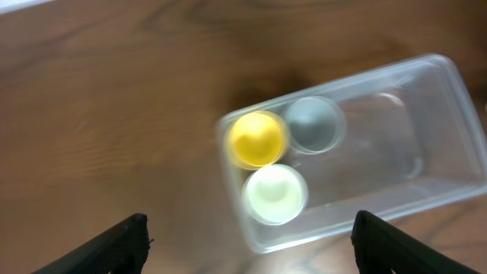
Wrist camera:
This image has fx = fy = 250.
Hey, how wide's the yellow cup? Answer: 83 mm
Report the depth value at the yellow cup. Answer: 353 mm
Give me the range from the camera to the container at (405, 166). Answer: 409 mm
